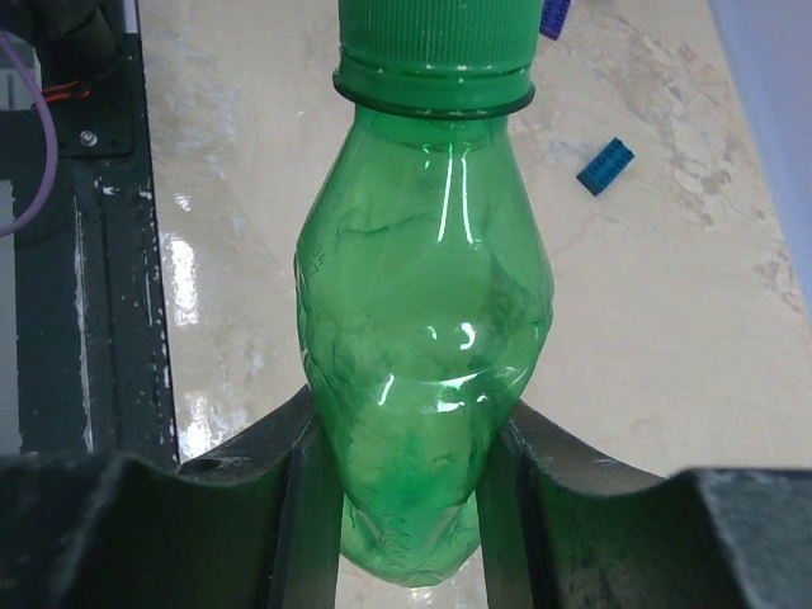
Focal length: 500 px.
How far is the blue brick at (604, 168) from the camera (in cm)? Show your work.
Physical span ~ 6.4 cm
Endpoints: (586, 188), (624, 147)
Span in pixels = sqrt((624 - 586)**2 + (188 - 147)**2) = 56 px
Distance from the camera = focal length * physical span / span in pixels = 500 * 6.4 / 56 = 57.1 cm
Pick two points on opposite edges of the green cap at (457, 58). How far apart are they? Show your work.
Physical span ~ 2.9 cm
Endpoints: (341, 58), (532, 58)
Span in pixels = 532 - 341 = 191 px
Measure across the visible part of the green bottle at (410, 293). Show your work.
Physical span ~ 5.0 cm
Endpoints: (297, 293), (552, 293)
Span in pixels = 552 - 297 = 255 px
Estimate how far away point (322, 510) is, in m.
0.10
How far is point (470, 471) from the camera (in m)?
0.10
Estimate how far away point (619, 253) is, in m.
0.55
